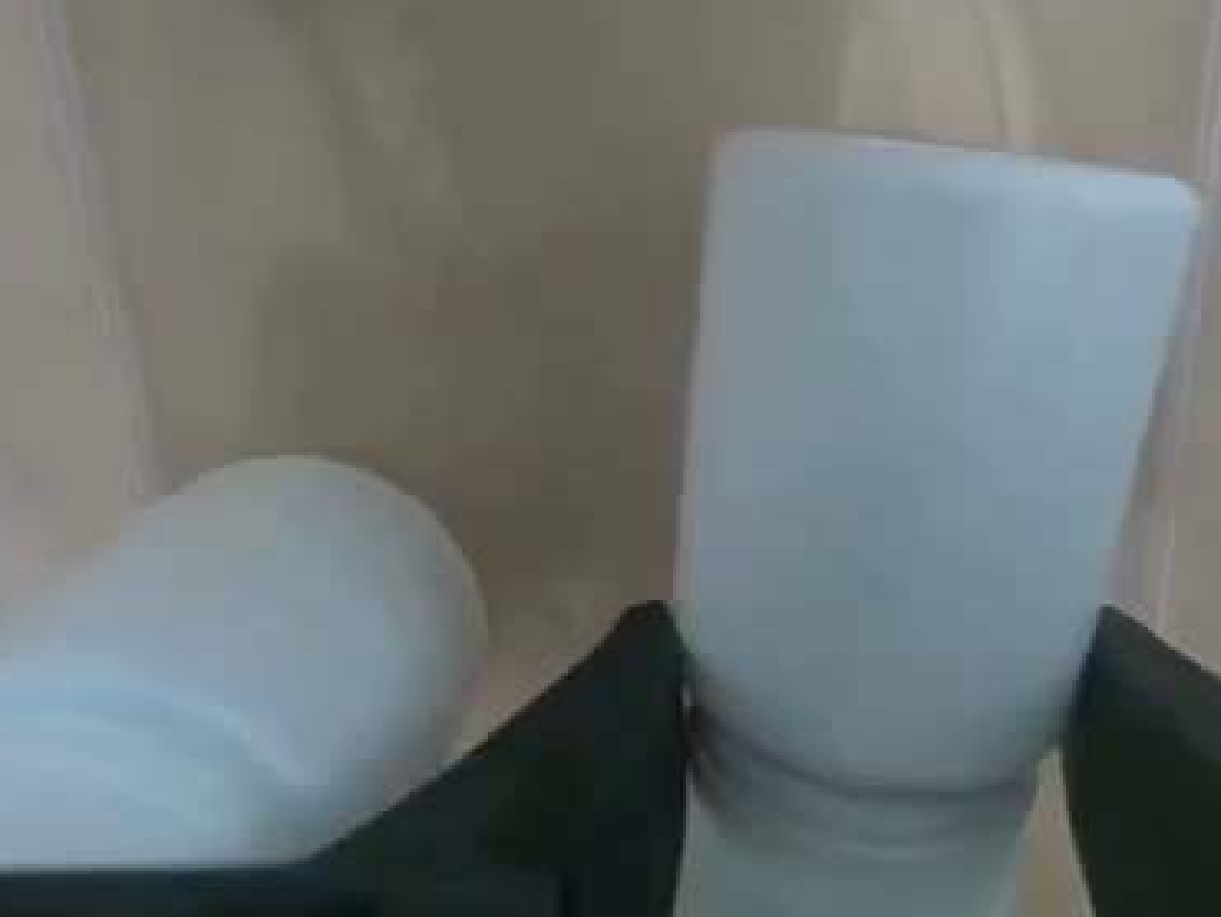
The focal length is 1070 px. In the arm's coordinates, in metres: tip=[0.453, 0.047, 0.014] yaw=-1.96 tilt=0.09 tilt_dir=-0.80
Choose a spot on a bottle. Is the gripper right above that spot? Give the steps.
Bottle: pixel (925, 479)
Spot straight below the gripper: (852, 684)
Offset right in the picture: about 0.003 m
Offset up in the picture: about 0.027 m
Picture right, in the arm's axes = (cos(yaw), sin(yaw)) = (cos(-1.96), sin(-1.96)) = (-0.379, -0.925)
Picture up, in the arm's axes = (-sin(yaw), cos(yaw)) = (0.925, -0.379)
Move = offset right * picture right + offset up * picture up = 0.003 * (-0.379, -0.925) + 0.027 * (0.925, -0.379) = (0.024, -0.013) m
New position = tip + move = (0.453, 0.047) + (0.024, -0.013) = (0.477, 0.034) m
Length of the move = sqrt(0.024^2 + (-0.013)^2) = 0.027 m
Lined up (within 0.02 m)? 0.027 >= 0.02, so no
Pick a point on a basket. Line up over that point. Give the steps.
Basket: pixel (556, 311)
Spot straight below the gripper: (852, 684)
Offset right in the picture: about -0.030 m
Offset up in the picture: about 0.036 m
Picture right, in the arm's axes = (cos(yaw), sin(yaw)) = (cos(-1.96), sin(-1.96)) = (-0.379, -0.925)
Picture up, in the arm's axes = (-sin(yaw), cos(yaw)) = (0.925, -0.379)
Move = offset right * picture right + offset up * picture up = -0.030 * (-0.379, -0.925) + 0.036 * (0.925, -0.379) = (0.045, 0.014) m
New position = tip + move = (0.453, 0.047) + (0.045, 0.014) = (0.498, 0.061) m
Length of the move = sqrt(0.045^2 + 0.014^2) = 0.047 m
Lined up before the move (within 0.02 m)? 0.047 >= 0.02, so no
